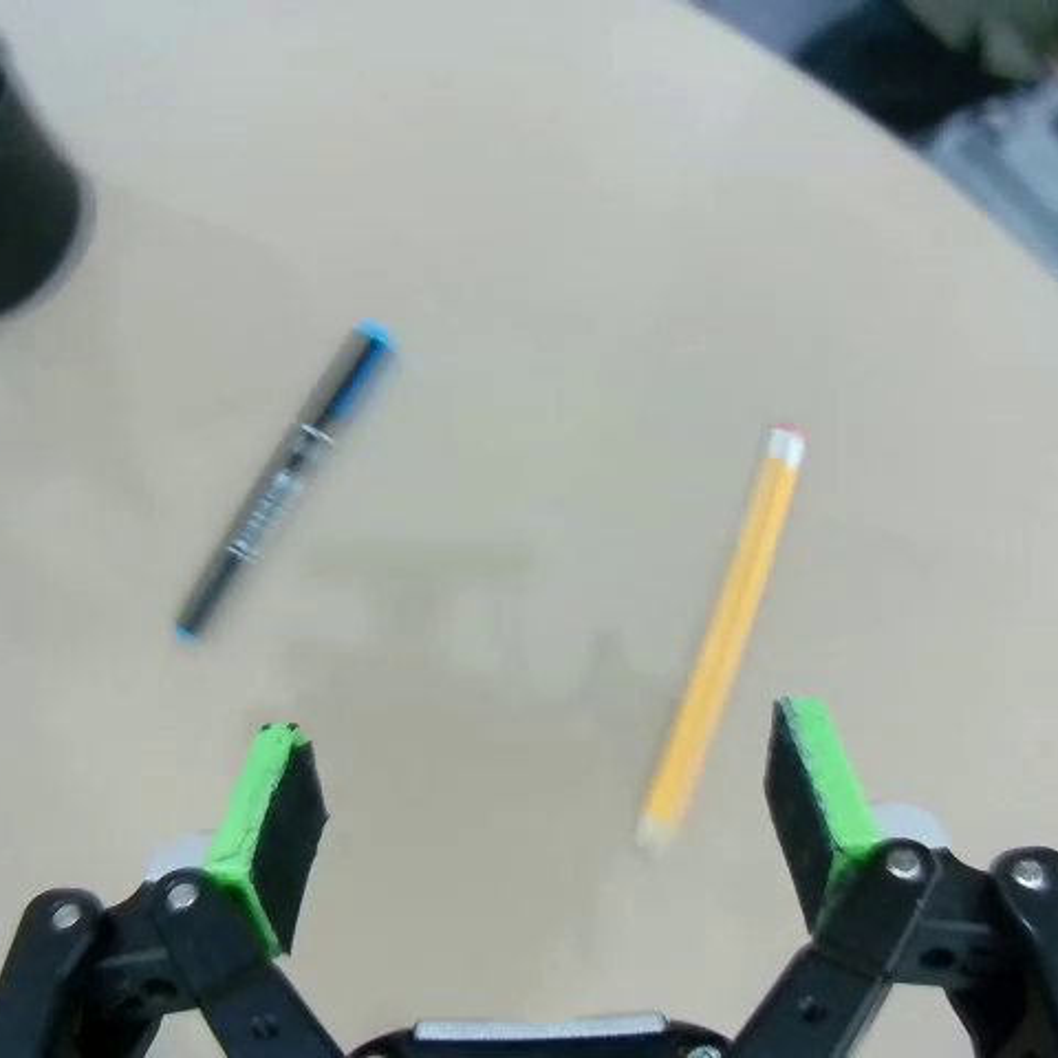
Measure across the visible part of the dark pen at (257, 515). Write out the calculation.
Actual size ≈ 13.4 cm
Endpoints: (179, 633), (382, 329)
Apparent size = √((382 − 179)² + (633 − 329)²) = 366 px
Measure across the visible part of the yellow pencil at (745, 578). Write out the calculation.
Actual size ≈ 17.6 cm
Endpoints: (653, 845), (796, 433)
Apparent size = √((796 − 653)² + (845 − 433)²) = 436 px
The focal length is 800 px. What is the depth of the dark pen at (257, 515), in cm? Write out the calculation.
Distance from the camera = focal length × actual size ÷ apparent size = 800 × 13.4 ÷ 366 = 29.3 cm
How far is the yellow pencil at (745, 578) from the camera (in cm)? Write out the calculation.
Distance from the camera = focal length × actual size ÷ apparent size = 800 × 17.6 ÷ 436 = 32.3 cm
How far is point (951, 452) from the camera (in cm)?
33.2
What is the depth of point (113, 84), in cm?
27.5
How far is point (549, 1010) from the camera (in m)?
0.285
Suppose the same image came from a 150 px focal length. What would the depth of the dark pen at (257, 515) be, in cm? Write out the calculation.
Distance from the camera = focal length × actual size ÷ apparent size = 150 × 13.4 ÷ 366 = 5.5 cm
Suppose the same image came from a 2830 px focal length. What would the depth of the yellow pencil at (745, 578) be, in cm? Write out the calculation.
Distance from the camera = focal length × actual size ÷ apparent size = 2830 × 17.6 ÷ 436 = 114.2 cm
